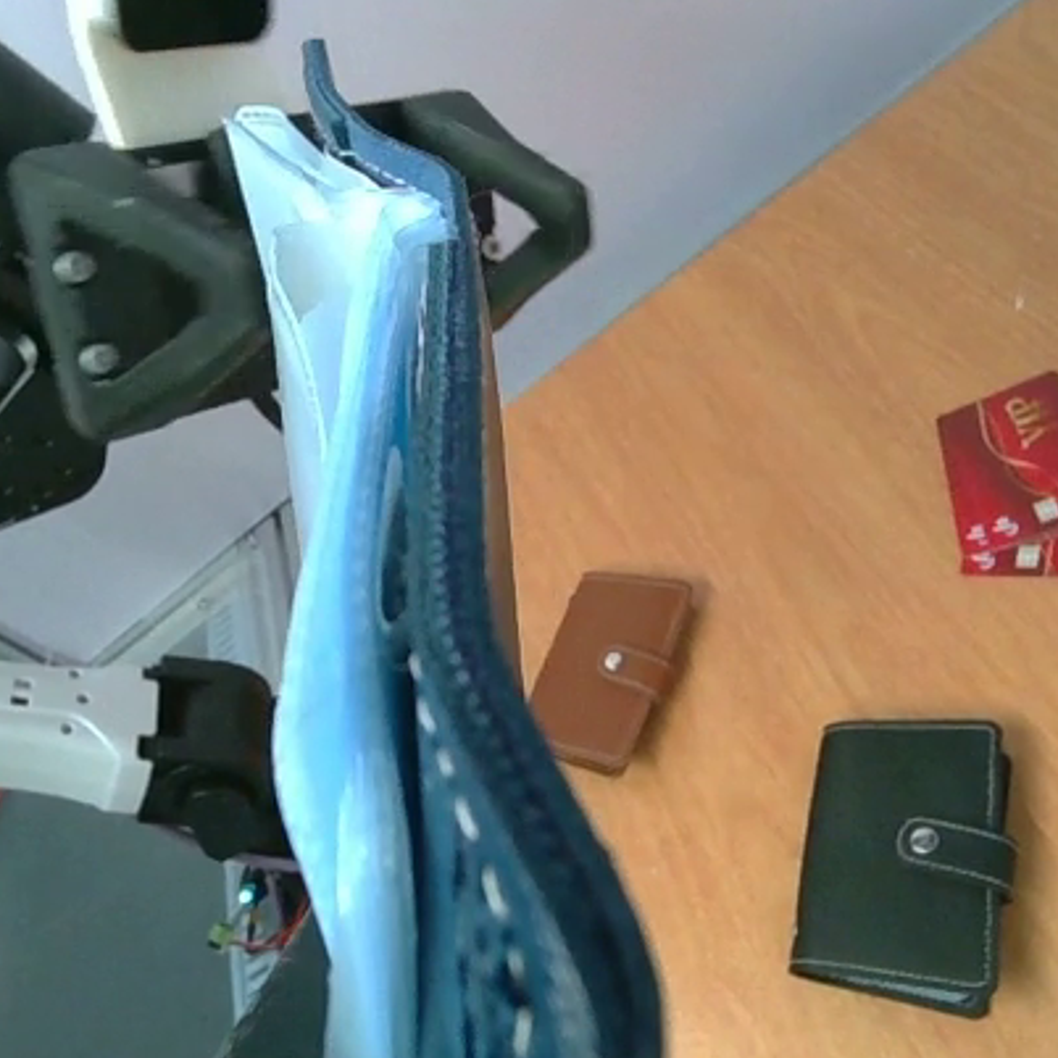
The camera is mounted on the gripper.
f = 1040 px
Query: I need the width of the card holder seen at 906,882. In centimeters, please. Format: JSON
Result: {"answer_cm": 7.6}
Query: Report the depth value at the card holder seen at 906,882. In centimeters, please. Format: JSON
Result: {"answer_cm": 39.3}
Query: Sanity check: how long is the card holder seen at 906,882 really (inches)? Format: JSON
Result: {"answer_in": 4.2}
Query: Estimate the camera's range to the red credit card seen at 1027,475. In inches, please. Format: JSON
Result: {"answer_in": 18.4}
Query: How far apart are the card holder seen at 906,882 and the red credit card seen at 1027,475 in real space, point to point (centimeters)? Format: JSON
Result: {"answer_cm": 19.9}
